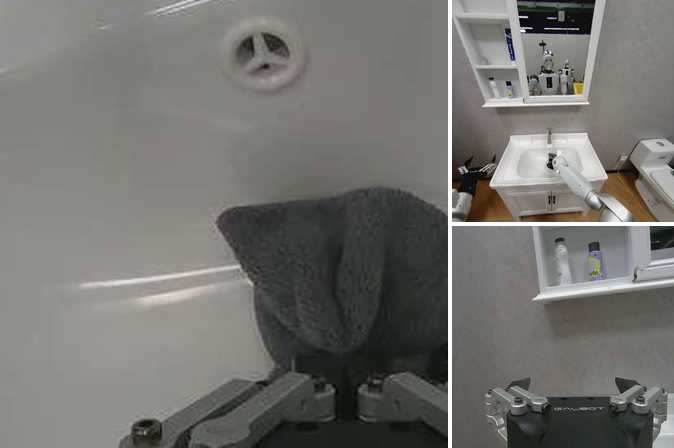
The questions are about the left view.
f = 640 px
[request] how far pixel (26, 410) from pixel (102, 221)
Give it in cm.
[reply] Approximately 8.6 cm
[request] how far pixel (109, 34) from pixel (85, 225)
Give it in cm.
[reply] Approximately 7.9 cm
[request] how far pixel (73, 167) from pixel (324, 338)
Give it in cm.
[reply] Approximately 12.5 cm
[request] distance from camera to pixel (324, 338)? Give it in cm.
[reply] Approximately 17.3 cm
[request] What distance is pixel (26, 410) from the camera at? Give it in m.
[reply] Approximately 0.277 m
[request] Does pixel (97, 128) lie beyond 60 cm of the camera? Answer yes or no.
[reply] No
